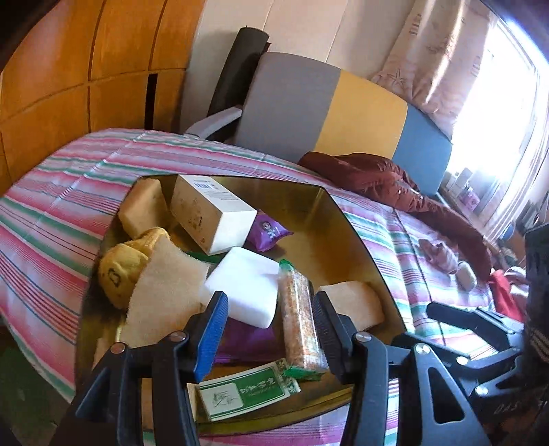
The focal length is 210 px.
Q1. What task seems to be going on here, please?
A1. Picking items from a bin

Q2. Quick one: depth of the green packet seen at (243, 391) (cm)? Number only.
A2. 11.9

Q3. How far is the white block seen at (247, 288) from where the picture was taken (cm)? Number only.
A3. 16.4

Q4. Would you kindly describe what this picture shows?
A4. A dark-coloured bin of assorted packages, blocks and a yellow plush sits on a striped bed, with black gripper fingers in front of it and a bright window behind.

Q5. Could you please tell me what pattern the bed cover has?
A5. Multicoloured stripes

